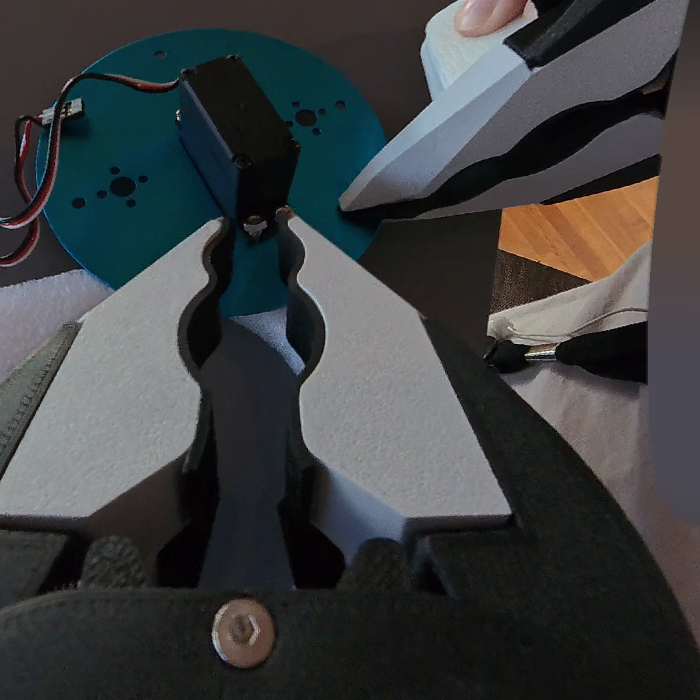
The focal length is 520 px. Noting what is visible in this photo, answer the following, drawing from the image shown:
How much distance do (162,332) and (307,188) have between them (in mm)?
97

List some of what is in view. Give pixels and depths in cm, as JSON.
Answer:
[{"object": "small metal screw", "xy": [254, 229], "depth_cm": 15.5}, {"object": "round blue metal plate", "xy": [122, 158], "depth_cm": 15.3}, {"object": "black servo", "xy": [237, 131], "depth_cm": 13.2}]

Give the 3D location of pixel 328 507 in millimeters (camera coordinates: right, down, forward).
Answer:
(-4, 21, 76)

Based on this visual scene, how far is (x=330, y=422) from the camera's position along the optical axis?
79mm

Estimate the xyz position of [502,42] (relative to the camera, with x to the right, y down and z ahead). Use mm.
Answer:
(40, -83, 139)

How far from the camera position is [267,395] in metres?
0.161

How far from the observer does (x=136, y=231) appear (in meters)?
0.149

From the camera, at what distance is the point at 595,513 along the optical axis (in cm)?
7.4

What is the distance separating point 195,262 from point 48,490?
0.182ft

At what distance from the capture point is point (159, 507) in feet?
0.231

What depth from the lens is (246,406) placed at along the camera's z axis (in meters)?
0.158

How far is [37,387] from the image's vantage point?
0.077m

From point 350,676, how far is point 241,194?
0.383 ft

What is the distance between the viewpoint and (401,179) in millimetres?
159
